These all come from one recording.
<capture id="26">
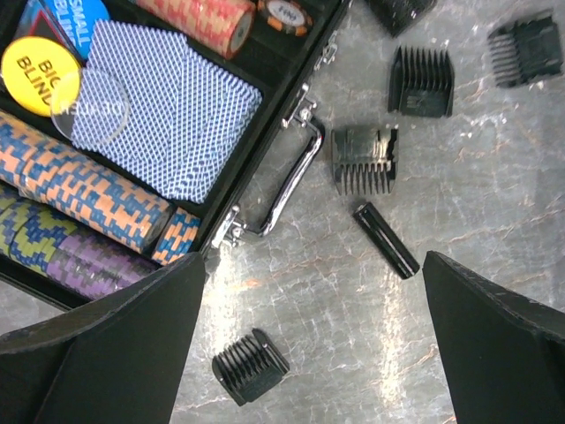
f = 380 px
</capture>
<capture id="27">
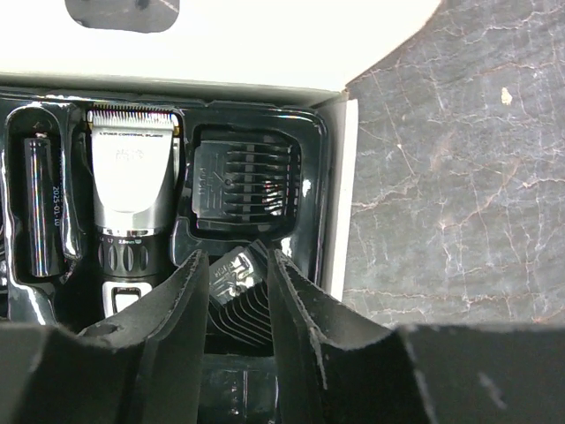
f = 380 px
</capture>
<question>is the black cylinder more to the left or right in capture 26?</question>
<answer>right</answer>
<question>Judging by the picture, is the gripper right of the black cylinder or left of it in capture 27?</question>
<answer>right</answer>
